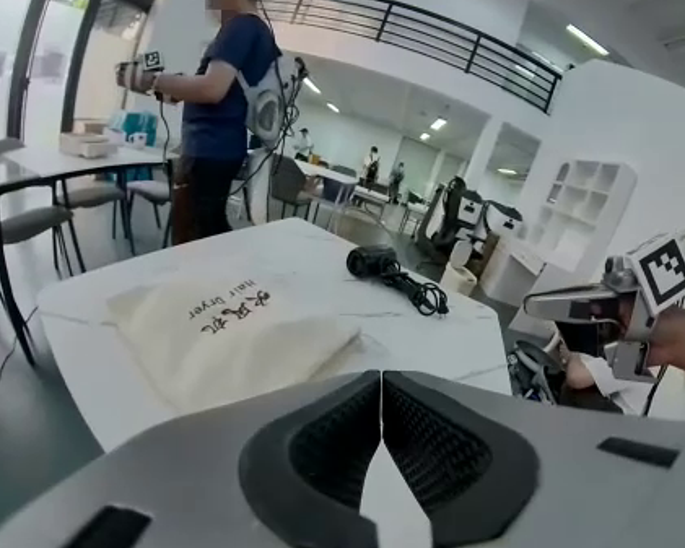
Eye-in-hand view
The depth at the cream cloth bag seen at <233, 321> is 0.31 m.
The depth at the spot at pixel <272, 52> is 0.75 m.
The depth at the spot at pixel <337, 142> is 5.32 m.
The depth at the spot at pixel <192, 134> is 0.79 m.
The depth at the spot at pixel <568, 187> is 1.94 m.
The depth at the spot at pixel <506, 67> is 2.62 m.
